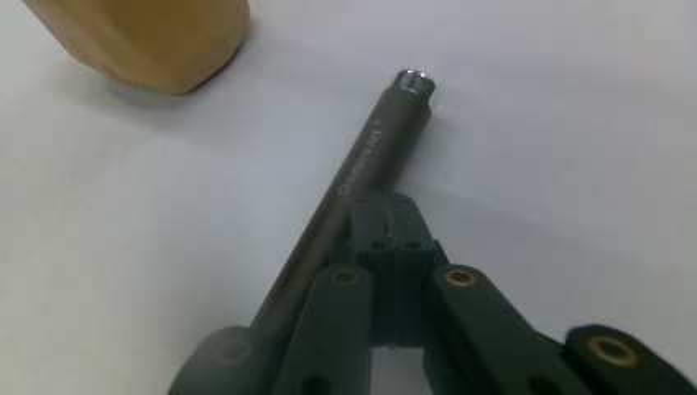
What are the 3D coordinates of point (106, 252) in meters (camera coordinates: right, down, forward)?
(-0.090, 0.021, 0.132)

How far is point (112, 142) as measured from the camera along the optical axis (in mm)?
154

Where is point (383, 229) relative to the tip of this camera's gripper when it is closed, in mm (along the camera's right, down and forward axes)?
(-1, 1, -34)

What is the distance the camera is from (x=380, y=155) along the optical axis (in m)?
0.095

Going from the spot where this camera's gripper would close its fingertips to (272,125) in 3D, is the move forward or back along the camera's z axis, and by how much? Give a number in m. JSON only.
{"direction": "forward", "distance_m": 0.033}

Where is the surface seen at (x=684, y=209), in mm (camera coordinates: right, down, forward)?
(104, 4, 109)

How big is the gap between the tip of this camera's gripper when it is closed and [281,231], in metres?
0.035

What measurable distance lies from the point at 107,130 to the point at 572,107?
0.626 feet

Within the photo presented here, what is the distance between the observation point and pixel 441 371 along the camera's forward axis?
2.59 inches

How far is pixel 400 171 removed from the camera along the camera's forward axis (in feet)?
0.328

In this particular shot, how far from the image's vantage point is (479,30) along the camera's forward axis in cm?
15.1

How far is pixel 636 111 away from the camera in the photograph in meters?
0.125

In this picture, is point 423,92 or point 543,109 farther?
point 543,109

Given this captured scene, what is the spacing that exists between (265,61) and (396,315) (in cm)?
13.1

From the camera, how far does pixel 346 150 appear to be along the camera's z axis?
0.136 metres

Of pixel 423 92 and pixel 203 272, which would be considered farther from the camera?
pixel 203 272

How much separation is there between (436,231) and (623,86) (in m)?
0.089

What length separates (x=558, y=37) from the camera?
0.470 ft

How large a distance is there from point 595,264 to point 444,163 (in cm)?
5.5

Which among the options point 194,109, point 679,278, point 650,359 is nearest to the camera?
point 650,359

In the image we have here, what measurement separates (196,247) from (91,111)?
94 millimetres

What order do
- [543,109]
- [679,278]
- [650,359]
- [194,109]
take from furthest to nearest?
[194,109], [543,109], [679,278], [650,359]

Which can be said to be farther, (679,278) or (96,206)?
(96,206)

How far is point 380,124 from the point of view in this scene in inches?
3.86

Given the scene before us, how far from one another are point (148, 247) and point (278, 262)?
51 millimetres

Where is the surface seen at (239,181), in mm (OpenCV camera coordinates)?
(-42, -6, 137)

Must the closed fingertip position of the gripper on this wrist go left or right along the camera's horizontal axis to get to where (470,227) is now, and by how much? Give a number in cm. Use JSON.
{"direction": "right", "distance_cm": 3.1}
